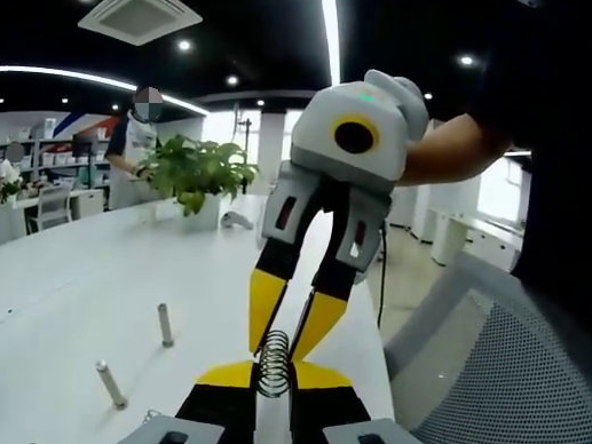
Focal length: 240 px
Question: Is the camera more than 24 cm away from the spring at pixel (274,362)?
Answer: no

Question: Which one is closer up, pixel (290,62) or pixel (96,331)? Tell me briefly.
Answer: I'd say pixel (96,331).

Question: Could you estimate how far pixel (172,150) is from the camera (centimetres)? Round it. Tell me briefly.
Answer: 71 cm.

